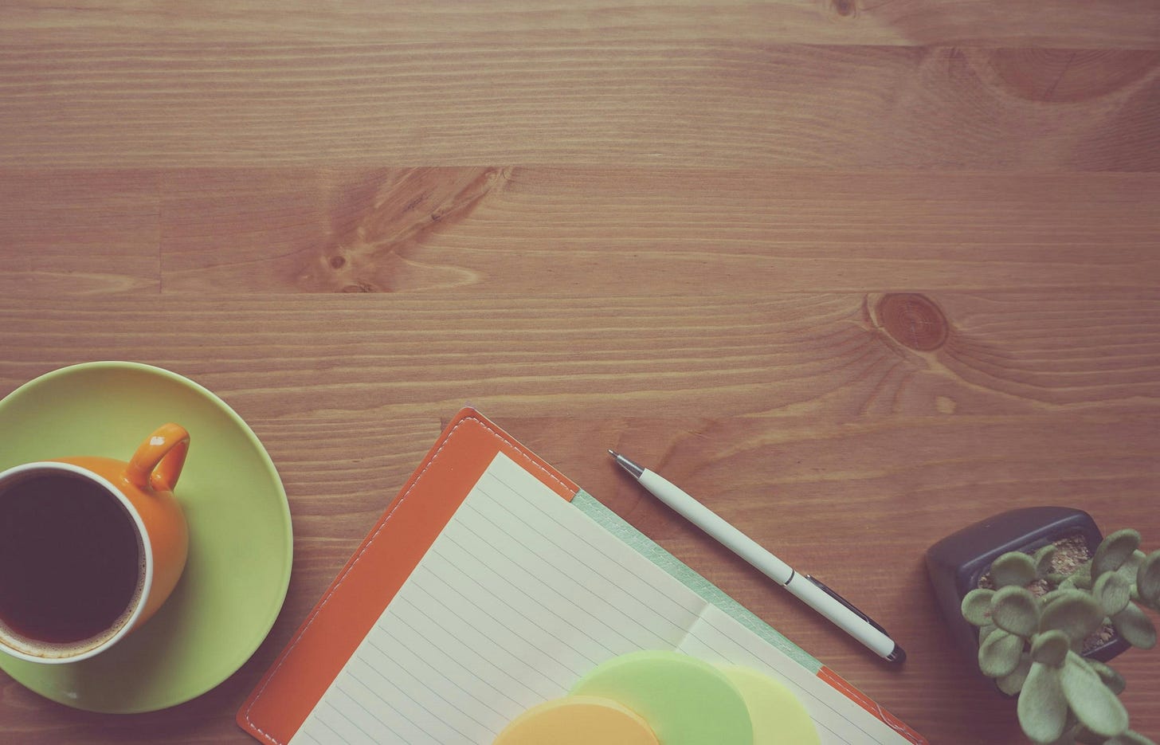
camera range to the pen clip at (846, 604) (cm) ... 37
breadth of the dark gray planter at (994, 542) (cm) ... 6
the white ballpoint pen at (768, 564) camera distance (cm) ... 37
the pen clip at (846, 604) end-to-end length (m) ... 0.04
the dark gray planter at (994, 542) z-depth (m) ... 0.34
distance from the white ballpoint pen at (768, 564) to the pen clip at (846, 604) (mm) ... 36
